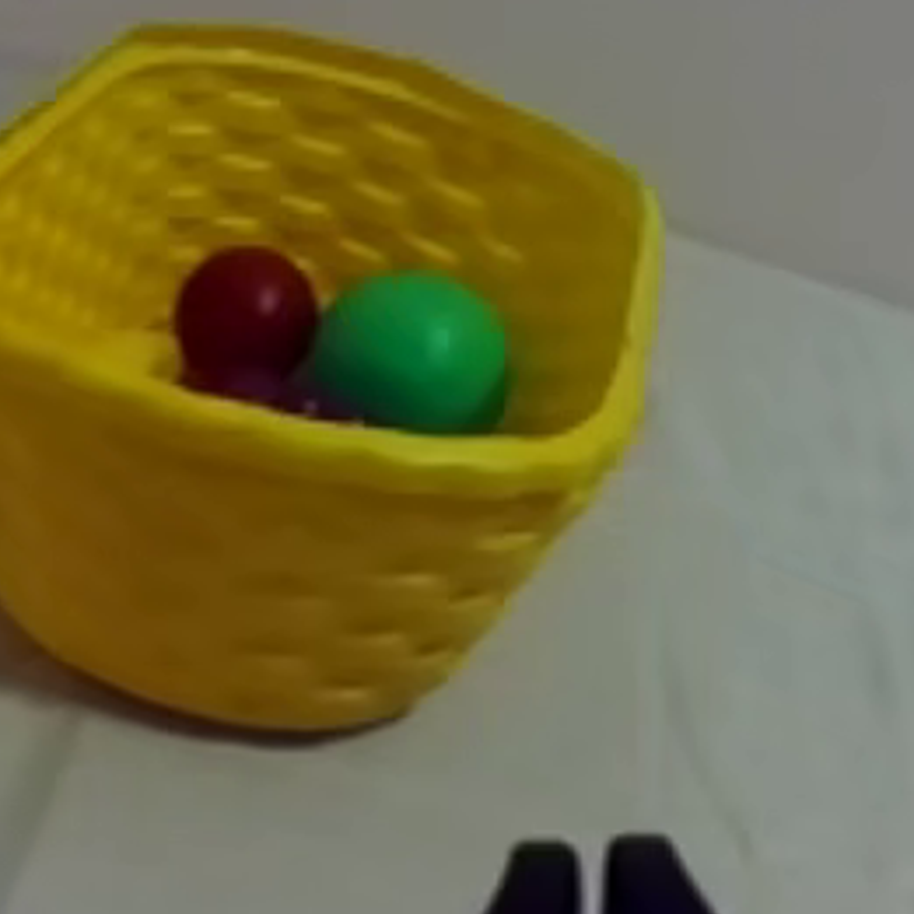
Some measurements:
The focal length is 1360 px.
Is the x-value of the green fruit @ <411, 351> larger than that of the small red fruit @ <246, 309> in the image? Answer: yes
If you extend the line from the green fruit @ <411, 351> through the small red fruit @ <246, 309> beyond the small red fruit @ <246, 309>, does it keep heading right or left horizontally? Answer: left
